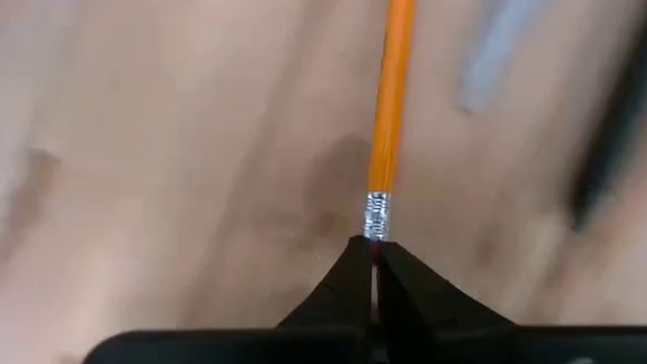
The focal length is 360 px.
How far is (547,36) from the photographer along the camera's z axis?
0.10 meters

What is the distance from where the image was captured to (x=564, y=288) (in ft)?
0.31

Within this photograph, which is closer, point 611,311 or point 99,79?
point 611,311

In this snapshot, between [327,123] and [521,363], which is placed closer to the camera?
[521,363]

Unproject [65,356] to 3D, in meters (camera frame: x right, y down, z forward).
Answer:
(-0.092, 0.063, 0.132)

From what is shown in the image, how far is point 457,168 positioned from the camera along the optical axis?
0.10 m

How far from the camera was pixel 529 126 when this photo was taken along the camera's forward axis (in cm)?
10.0

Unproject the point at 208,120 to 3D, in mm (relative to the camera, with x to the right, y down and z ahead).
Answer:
(-38, -20, 122)

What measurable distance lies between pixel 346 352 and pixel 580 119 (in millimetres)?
99

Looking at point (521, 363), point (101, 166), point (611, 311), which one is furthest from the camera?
point (101, 166)

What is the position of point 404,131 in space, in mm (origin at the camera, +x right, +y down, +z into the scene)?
(24, -15, 108)

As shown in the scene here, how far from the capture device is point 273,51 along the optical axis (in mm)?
118

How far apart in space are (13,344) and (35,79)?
9.8 centimetres

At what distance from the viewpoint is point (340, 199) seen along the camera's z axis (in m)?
0.11

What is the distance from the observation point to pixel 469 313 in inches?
2.36

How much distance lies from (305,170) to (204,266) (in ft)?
0.15

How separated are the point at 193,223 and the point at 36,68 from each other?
0.282ft

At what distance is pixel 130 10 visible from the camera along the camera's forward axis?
13.1 centimetres

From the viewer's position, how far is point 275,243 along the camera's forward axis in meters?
0.12

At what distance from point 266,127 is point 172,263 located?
0.06m

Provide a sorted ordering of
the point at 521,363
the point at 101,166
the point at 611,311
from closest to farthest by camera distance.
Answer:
the point at 521,363 < the point at 611,311 < the point at 101,166

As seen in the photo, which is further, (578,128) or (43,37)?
(43,37)
